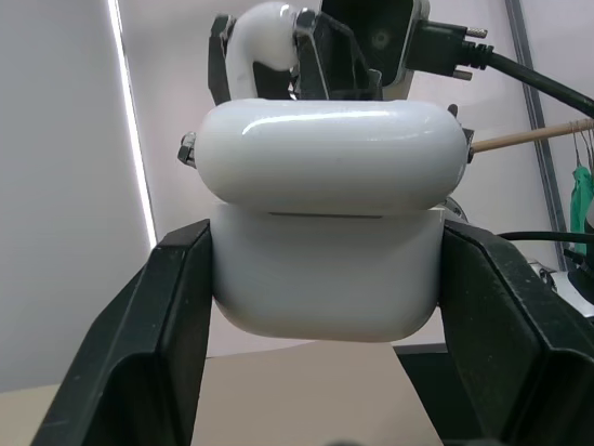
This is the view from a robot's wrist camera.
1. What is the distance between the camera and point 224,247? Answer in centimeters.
9.0 centimeters
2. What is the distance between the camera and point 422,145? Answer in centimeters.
7.3 centimeters
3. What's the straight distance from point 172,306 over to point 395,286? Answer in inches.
1.7 inches
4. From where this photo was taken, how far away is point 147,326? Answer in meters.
0.062 meters
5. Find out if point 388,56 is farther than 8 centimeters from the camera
yes
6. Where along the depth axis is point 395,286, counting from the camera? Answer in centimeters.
8.7 centimeters
